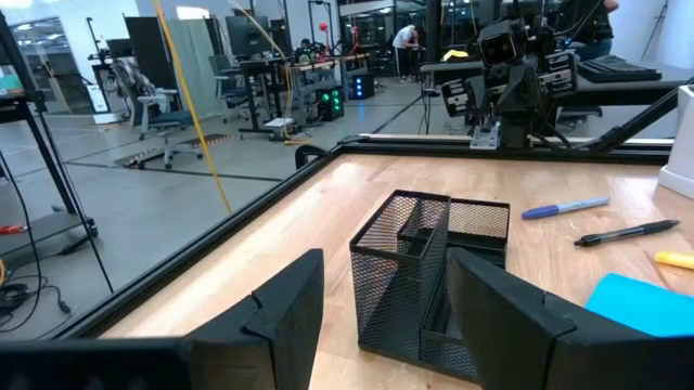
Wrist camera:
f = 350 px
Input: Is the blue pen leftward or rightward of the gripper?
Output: Right, as far as I can tell.
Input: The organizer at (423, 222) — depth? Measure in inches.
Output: That's 12.9 in.
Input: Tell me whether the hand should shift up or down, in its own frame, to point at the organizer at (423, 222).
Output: Move down.
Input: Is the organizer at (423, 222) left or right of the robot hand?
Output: Pretty sure it's right.
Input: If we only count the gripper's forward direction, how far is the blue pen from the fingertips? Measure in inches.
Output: Estimated 13.2 in.
